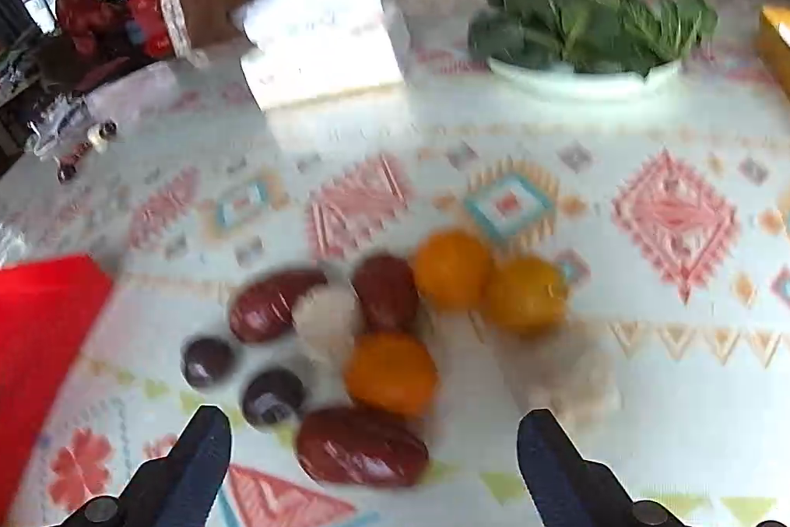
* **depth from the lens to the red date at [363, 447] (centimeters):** 15.7
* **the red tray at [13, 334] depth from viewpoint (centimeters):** 32.7
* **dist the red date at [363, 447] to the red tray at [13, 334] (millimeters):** 350
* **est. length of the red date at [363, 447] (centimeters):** 4.7
